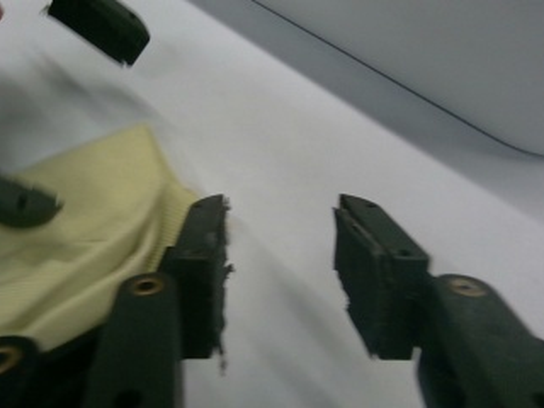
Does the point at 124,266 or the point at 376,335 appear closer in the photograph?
the point at 376,335

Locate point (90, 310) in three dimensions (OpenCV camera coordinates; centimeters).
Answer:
(-5.2, 3.0, 10.2)

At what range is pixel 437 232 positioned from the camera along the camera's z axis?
0.153 m

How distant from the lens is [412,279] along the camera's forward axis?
0.248 ft

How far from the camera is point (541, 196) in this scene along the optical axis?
0.526 ft

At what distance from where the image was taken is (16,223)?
0.111 metres

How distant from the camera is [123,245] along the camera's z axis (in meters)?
0.128

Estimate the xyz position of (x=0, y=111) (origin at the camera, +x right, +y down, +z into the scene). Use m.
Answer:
(-0.149, -0.051, 0.192)

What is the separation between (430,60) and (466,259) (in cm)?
8.7

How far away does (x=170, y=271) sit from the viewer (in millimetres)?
74

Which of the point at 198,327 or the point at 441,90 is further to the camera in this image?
the point at 441,90

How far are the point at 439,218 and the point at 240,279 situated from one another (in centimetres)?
8.5

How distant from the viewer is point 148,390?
0.157 ft

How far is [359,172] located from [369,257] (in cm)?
9.2

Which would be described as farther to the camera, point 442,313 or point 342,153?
point 342,153

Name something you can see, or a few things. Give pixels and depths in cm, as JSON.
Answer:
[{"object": "cloth", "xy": [85, 247], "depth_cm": 13.1}]

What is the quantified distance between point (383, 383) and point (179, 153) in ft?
0.419

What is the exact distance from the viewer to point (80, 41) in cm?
22.0
